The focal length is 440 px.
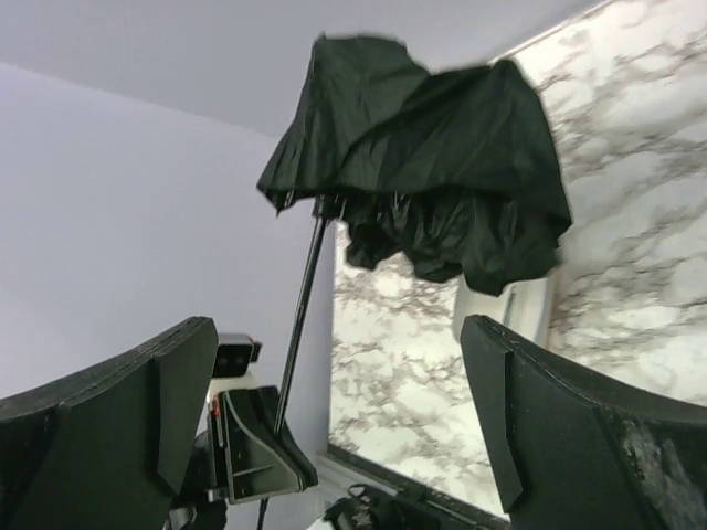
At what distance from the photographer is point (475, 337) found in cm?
13.1

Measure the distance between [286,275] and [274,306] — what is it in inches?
3.07

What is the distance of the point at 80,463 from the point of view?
7.1 centimetres

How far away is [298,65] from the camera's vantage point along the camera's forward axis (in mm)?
766

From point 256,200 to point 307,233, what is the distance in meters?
0.147

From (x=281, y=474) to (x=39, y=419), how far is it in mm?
336

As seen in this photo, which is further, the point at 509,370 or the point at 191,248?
the point at 191,248

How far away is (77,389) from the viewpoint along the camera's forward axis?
78 mm

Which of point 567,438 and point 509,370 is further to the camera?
point 509,370

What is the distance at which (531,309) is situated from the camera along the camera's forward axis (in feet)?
2.008

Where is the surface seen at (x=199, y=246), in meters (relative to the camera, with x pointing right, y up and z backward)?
(-0.328, 0.043, -0.904)

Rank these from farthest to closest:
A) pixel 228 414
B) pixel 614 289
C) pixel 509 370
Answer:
pixel 614 289 → pixel 228 414 → pixel 509 370

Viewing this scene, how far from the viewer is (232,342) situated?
435mm

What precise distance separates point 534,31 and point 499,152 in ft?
1.660

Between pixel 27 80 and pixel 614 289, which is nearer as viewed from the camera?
pixel 614 289

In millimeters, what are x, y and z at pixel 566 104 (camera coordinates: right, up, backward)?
(295, 229, -604)

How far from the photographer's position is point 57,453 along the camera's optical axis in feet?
0.214

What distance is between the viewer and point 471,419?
2.231 feet

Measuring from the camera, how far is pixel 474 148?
27.7 centimetres

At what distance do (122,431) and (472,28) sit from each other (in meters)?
0.734

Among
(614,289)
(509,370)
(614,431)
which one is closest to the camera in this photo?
(614,431)

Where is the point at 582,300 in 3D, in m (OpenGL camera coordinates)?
(0.293, -0.043, -0.559)
